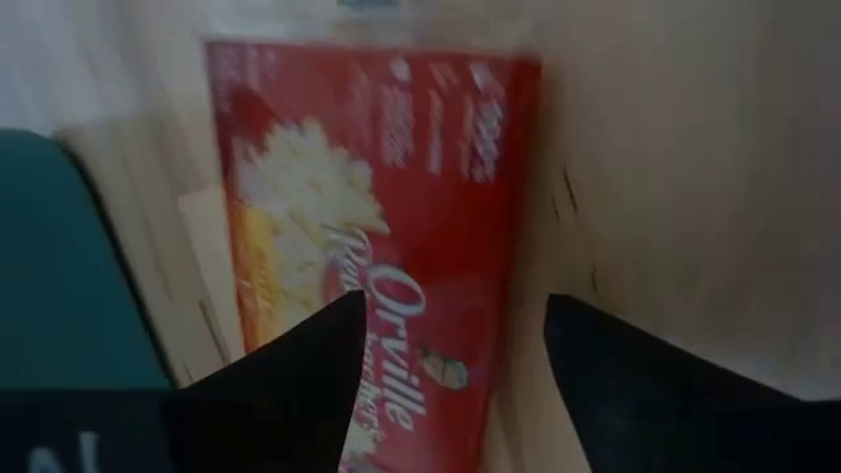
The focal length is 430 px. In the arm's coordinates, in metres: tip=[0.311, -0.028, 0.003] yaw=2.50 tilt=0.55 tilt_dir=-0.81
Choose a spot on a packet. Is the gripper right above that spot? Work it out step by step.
Packet: pixel (375, 125)
Where the gripper would land: (462, 314)
Gap right in the image ~ -0.022 m
Gap up in the image ~ 0.047 m
Image right, in the arm's axes = (cos(yaw), sin(yaw)) = (cos(2.50), sin(2.50)) = (-0.801, 0.598)
Image up, in the arm's axes = (-sin(yaw), cos(yaw)) = (-0.598, -0.801)
Move = gap right * image right + gap up * image up = -0.022 * (-0.801, 0.598) + 0.047 * (-0.598, -0.801) = (-0.010, -0.051) m
Target = tip + move = (0.311, -0.028) + (-0.010, -0.051) = (0.301, -0.079) m
Length of the move = sqrt((-0.010)**2 + (-0.051)**2) = 0.052 m
Lined up (within 0.02 m)? 0.052 >= 0.02, so no
